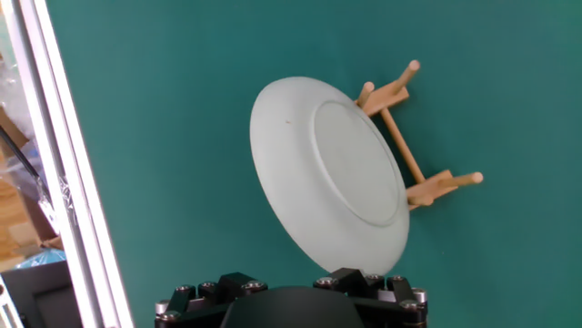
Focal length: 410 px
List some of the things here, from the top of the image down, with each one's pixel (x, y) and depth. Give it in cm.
clear plastic bag: [13, 100], 94.0 cm
white plate: [326, 170], 31.4 cm
clear plastic bag: [12, 170], 89.0 cm
cardboard box: [25, 229], 120.5 cm

